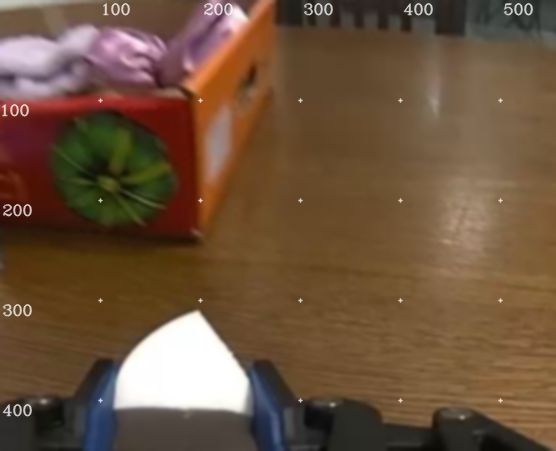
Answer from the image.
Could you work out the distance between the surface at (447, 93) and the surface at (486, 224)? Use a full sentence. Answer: A string stretched from the surface at (447, 93) to the surface at (486, 224) would measure 18.5 centimetres.
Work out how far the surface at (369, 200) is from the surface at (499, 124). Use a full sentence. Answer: The actual distance between the surface at (369, 200) and the surface at (499, 124) is close to 15.0 centimetres.
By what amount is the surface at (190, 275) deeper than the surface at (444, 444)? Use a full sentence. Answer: Measured from the camera, the surface at (190, 275) sits behind the surface at (444, 444) by 16.0 centimetres.
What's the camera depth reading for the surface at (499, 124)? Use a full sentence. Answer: Measured from the camera, the surface at (499, 124) is 38.5 centimetres away.
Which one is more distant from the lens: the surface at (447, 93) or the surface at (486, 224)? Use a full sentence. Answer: Given the surface at (447, 93) and the surface at (486, 224), the farther one from the lens is the surface at (447, 93).
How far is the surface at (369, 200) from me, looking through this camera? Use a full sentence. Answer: The distance between the lens and the surface at (369, 200) is 29.7 centimetres.
